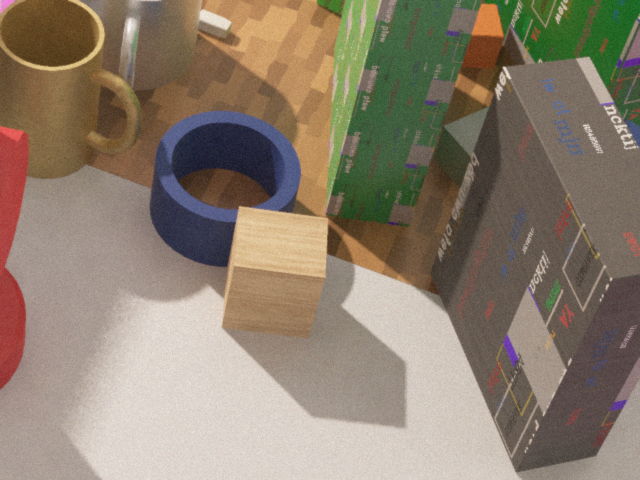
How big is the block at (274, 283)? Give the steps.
Real size ≈ 8.0 cm
Endpoints: (268, 332), (284, 213)
Apparent size = sqrt((284 - 268)^2 + (332 - 213)^2) = 120 px
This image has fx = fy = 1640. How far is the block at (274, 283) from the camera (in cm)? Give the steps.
Depth = focal length * real size / apparent size = 1640 * 8.0 / 120 = 109.3 cm
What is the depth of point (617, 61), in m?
1.133
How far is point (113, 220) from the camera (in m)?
1.105
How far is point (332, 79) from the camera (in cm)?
122.0
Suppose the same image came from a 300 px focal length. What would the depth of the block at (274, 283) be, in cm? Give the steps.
Depth = focal length * real size / apparent size = 300 * 8.0 / 120 = 20.0 cm
